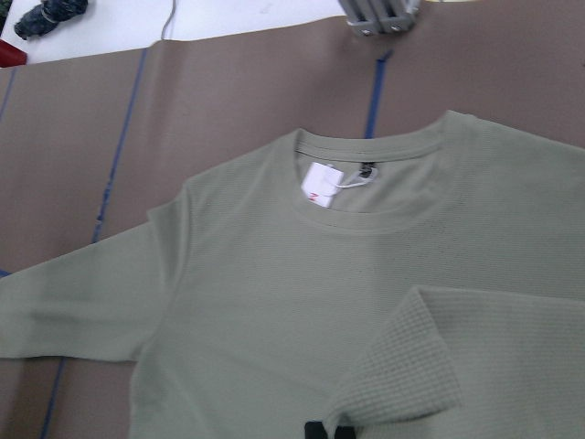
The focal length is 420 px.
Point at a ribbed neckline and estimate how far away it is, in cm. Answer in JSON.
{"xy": [450, 136], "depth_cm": 40.4}
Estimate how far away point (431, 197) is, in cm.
39.9
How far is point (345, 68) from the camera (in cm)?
47.8
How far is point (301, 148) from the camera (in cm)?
48.3
